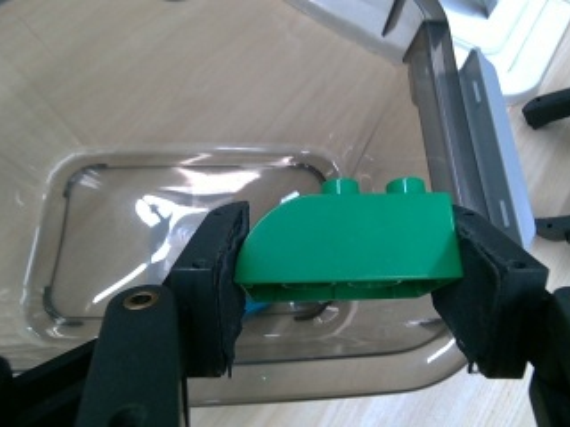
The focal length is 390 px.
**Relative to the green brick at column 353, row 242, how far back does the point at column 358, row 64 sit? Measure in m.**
0.22 m

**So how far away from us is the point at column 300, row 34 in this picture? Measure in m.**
0.31 m

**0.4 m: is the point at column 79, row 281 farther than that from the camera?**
No

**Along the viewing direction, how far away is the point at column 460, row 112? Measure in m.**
0.14 m

